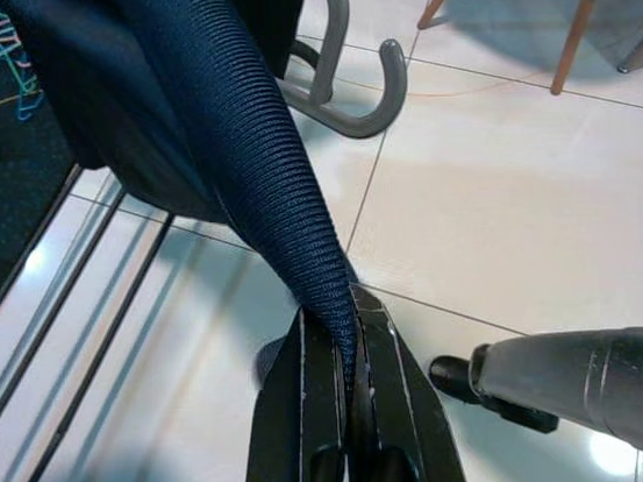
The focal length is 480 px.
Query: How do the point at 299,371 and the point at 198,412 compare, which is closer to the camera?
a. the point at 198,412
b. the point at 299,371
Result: b
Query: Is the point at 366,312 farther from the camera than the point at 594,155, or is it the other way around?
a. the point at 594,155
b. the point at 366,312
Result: a
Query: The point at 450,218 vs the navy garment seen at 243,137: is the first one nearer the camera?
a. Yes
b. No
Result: b
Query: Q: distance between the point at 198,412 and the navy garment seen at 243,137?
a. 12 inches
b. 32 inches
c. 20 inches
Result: b
